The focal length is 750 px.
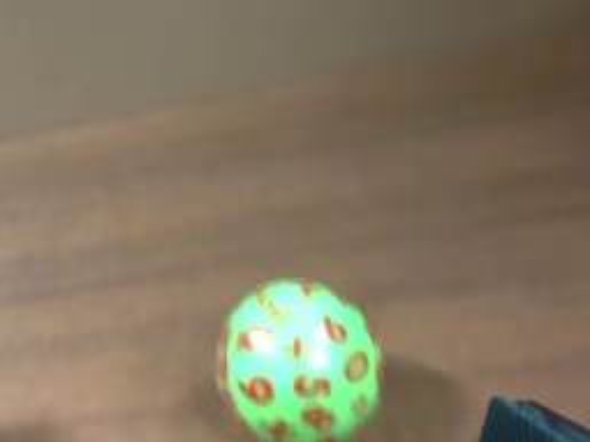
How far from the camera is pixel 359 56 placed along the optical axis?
63.7 centimetres

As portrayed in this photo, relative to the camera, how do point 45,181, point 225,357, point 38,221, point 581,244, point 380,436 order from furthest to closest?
point 45,181 → point 38,221 → point 581,244 → point 380,436 → point 225,357

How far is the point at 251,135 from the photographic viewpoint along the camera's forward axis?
0.567 metres

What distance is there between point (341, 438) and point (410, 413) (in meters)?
0.046

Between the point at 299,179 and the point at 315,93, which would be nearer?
the point at 299,179

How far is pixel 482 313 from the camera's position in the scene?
0.385 m

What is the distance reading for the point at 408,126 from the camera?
0.546m

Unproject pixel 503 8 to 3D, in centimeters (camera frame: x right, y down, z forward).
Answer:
(16.4, -17.3, 63.8)

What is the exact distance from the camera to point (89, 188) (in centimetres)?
53.0

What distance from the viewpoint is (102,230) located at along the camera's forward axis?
481 millimetres

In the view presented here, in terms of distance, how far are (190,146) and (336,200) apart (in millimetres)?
136

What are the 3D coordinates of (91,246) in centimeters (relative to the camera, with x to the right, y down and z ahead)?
(-12.9, 1.7, 46.7)

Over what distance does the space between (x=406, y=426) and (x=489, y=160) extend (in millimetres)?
217

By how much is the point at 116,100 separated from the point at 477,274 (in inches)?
13.38

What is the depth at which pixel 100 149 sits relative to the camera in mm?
577

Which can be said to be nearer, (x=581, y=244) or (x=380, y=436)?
(x=380, y=436)

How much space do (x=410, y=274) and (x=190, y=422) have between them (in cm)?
14.2

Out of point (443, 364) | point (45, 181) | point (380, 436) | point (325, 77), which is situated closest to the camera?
point (380, 436)

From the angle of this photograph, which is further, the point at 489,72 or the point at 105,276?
the point at 489,72

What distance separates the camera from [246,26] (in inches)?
23.73

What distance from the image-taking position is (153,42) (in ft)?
1.950

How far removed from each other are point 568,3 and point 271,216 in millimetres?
337

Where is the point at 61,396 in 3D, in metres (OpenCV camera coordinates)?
(-0.115, 0.087, 0.362)
